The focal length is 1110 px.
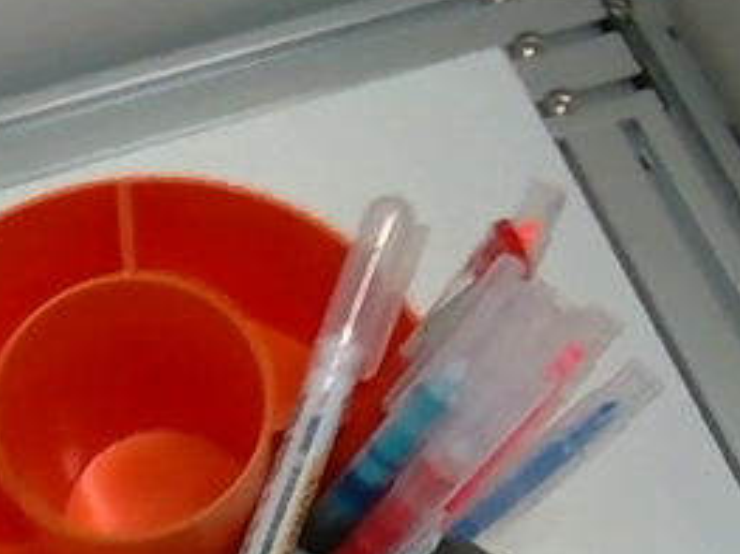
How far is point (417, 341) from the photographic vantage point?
9.67 inches

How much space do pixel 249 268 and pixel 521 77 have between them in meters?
0.189

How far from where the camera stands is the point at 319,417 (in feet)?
0.809

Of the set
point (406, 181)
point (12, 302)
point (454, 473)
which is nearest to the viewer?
point (454, 473)

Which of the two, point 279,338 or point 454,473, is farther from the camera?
point 279,338

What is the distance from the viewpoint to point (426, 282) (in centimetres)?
38.7

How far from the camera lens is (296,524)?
0.243m

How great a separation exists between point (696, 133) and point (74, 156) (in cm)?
24.3

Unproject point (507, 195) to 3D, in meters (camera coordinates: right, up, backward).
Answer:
(0.047, 0.028, -0.408)

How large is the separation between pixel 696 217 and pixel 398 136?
11.2 centimetres

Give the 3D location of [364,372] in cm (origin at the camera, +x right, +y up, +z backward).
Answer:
(-0.2, -2.2, -25.7)

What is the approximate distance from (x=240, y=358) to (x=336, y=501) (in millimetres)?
39

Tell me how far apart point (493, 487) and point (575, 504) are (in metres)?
0.136

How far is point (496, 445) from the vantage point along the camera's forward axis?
226 millimetres

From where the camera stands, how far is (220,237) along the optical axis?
0.984 ft

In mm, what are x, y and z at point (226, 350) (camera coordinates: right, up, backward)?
(-34, -17, -259)

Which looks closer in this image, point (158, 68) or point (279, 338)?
point (279, 338)

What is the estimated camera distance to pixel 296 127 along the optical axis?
1.365ft

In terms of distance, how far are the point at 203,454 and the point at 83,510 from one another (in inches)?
1.47

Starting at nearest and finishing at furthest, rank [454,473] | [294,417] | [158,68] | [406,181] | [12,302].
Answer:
[454,473]
[294,417]
[12,302]
[406,181]
[158,68]

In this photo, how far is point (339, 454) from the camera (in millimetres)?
252

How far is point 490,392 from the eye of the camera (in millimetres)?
227

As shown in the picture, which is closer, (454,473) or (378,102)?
(454,473)
